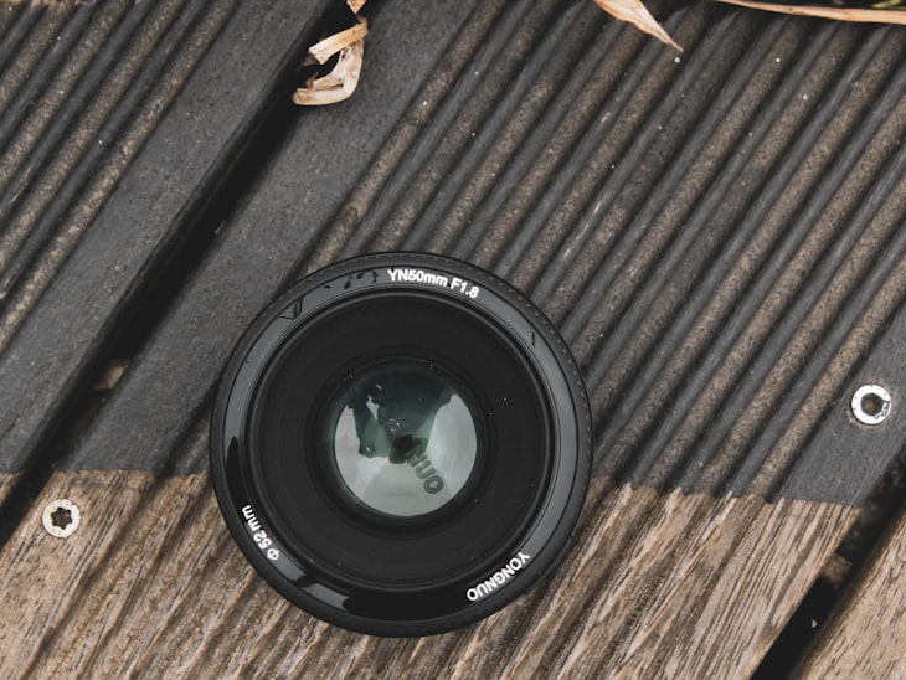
> depth from camera for the lens rim at (493, 565)
Measure in mm. Tell me briefly.
In camera coordinates, the lens rim at (493, 565) has a depth of 315 mm.
> Hey, how wide's the lens focus ring at (400, 443) in mm? Tell me briefly.
The lens focus ring at (400, 443) measures 73 mm across.
> Looking at the lens glass at (401, 439), how wide is it in mm? Tell me briefly.
From the image, the width of the lens glass at (401, 439) is estimated at 33 mm.
> would the lens rim at (493, 565) be more than 200 mm across
Write 1 for yes and 0 for no.
0
